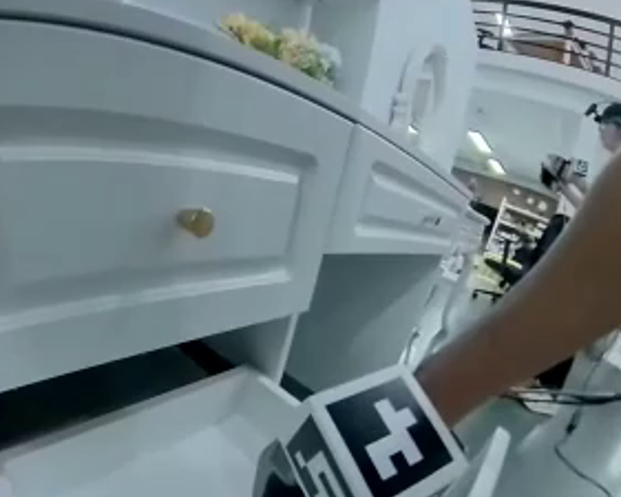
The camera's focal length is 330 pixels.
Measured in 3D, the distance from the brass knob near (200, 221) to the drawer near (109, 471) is 0.30 m.
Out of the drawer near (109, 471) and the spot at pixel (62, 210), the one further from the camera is the drawer near (109, 471).
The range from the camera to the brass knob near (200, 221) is 0.22 m.
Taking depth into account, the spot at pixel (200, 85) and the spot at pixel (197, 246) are 0.11 m apart.
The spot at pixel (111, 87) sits 0.17 m from the camera.
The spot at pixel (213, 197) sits 0.25 m from the camera.
